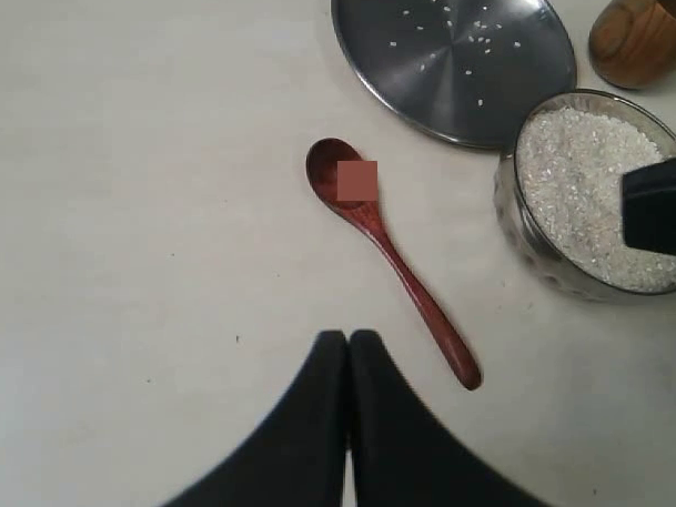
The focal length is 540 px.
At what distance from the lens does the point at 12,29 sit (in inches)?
13.36

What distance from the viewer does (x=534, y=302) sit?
363 mm

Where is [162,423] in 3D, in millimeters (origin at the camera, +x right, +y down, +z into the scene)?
(-89, 86, 283)

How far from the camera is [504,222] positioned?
1.118ft

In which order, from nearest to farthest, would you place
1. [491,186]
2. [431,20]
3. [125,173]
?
[125,173]
[491,186]
[431,20]

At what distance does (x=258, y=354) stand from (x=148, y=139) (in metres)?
0.15

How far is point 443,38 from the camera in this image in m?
0.43

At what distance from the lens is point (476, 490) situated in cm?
6.4

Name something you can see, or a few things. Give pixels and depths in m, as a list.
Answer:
- spoon (393, 263): 0.343 m
- flat steel plate (454, 52): 0.424 m
- cup (643, 30): 0.397 m
- bowl (510, 208): 0.326 m

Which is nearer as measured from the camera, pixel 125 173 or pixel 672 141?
pixel 125 173

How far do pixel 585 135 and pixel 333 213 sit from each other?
174 mm

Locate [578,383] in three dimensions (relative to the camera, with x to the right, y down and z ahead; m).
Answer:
(0.152, 0.081, 0.351)

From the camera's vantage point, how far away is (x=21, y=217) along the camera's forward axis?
0.30 metres

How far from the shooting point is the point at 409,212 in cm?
36.5

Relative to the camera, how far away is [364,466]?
7.3 cm

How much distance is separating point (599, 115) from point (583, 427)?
0.664ft

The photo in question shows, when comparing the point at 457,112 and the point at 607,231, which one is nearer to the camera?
the point at 607,231

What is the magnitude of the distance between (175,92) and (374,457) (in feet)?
1.08
